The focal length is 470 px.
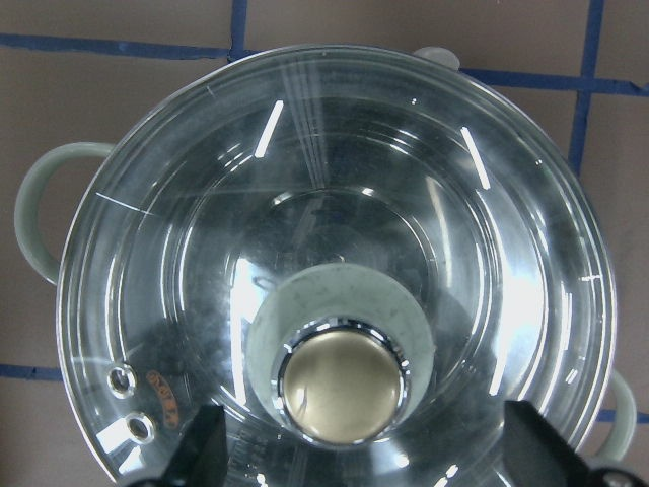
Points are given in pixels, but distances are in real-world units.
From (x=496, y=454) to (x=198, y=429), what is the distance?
0.163 meters

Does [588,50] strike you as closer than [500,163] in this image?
No

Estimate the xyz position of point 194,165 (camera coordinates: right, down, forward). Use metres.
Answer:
(-0.064, -0.035, 0.221)

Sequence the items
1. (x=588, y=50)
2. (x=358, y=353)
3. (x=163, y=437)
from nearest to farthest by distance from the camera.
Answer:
(x=358, y=353), (x=163, y=437), (x=588, y=50)

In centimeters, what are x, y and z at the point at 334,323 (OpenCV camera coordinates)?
(0.1, 2.6, 14.9)

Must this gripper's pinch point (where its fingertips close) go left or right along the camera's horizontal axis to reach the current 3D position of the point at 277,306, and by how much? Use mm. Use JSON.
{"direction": "left", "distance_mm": 30}

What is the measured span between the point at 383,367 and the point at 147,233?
5.39 inches

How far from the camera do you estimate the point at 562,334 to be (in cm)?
21.8

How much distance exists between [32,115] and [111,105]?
0.183 ft

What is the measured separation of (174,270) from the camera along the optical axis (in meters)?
0.247

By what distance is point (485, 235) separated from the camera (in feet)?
0.804

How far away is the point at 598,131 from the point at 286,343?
287 millimetres

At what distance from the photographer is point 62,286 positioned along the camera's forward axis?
20.5cm

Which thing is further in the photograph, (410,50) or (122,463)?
(410,50)

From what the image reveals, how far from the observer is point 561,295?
21.6 cm

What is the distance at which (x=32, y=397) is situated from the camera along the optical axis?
349mm

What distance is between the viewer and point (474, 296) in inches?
10.37

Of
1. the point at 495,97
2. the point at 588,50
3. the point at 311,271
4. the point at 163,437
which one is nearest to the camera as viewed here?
the point at 311,271

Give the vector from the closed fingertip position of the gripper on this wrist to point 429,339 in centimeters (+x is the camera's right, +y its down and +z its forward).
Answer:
(2.7, -2.3, 1.8)

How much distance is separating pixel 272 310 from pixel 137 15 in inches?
10.08

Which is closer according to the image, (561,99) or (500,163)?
(500,163)

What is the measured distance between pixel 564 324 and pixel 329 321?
0.422ft

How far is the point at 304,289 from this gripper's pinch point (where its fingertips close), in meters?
0.048

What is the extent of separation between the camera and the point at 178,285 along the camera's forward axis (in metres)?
0.251

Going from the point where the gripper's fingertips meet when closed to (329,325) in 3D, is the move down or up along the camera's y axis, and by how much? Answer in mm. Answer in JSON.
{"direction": "up", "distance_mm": 33}

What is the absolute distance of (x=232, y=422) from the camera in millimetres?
258

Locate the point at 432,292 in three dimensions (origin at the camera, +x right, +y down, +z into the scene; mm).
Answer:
(61, 32, 282)
